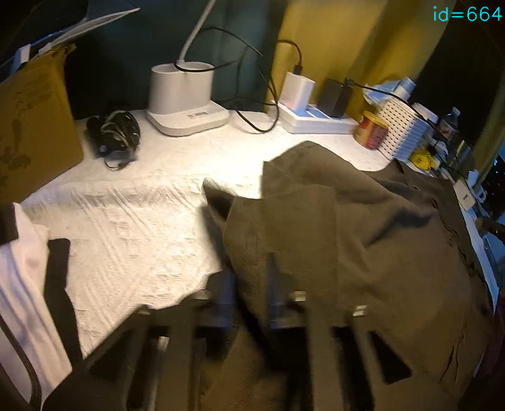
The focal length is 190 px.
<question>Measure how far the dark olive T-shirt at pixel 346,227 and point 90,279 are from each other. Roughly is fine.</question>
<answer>About 8 inches.</answer>
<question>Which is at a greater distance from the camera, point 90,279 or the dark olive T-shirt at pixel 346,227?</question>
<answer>The dark olive T-shirt at pixel 346,227.</answer>
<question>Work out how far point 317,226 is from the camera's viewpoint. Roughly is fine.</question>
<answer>About 5 inches.</answer>
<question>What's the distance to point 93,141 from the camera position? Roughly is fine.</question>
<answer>About 6 inches.</answer>
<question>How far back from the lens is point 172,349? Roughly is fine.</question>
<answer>About 2 inches.</answer>
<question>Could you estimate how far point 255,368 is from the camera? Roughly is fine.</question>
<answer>About 3 inches.</answer>
